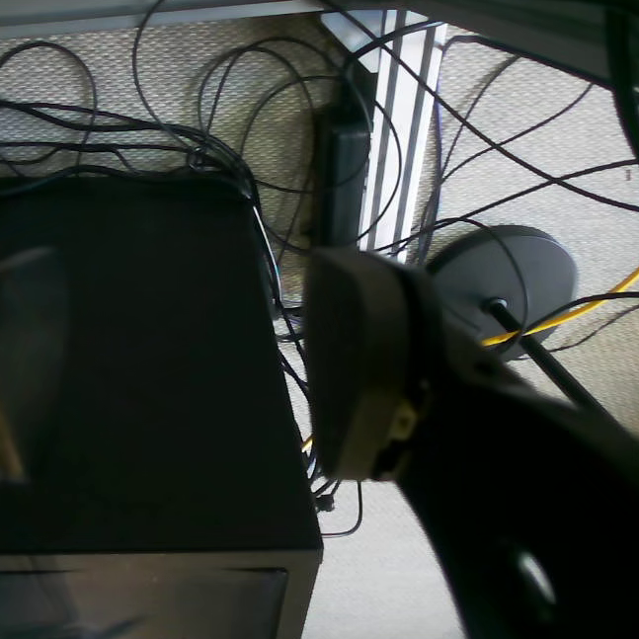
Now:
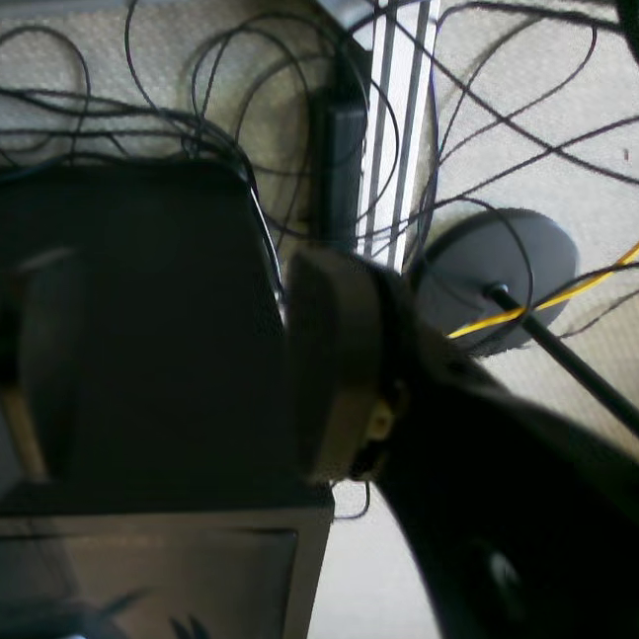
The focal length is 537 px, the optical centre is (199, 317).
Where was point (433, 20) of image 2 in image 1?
[438, 45]
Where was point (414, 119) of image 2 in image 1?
[417, 140]
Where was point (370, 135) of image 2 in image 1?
[374, 155]
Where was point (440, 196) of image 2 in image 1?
[442, 213]
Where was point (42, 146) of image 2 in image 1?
[48, 158]
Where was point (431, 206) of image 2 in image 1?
[432, 224]
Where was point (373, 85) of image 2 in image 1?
[377, 107]
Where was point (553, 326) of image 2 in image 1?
[550, 339]
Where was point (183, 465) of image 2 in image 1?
[180, 504]
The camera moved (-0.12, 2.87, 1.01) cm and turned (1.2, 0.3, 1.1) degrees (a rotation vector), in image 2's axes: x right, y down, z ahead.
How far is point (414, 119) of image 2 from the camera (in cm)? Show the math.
Match in image 1: (417, 140)
Lens distortion: small
Corrected for the turn = (417, 140) rotated by (-1.2, -0.3, -1.1) degrees = (409, 149)
Parallax in y = 149 - 119 = 30 px
Pixels from centre = 149 - 317 = -168 px
Depth = (focal length × move down - pixels from centre × move ahead) / parallax = (537 × 2.87 - (-168) × 1.01) / 30 = (1541.19 - (-169.68)) / 30 = 1710.87 / 30 = 57.0 cm
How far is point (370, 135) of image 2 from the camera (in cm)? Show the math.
Match in image 1: (374, 155)
Lens distortion: small
Corrected for the turn = (374, 155) rotated by (-1.2, -0.3, -1.1) degrees = (367, 164)
Parallax in y = 164 - 135 = 29 px
Pixels from centre = 164 - 317 = -153 px
Depth = (focal length × move down - pixels from centre × move ahead) / parallax = (537 × 2.87 - (-153) × 1.01) / 29 = (1541.19 - (-154.53)) / 29 = 1695.72 / 29 = 58.5 cm
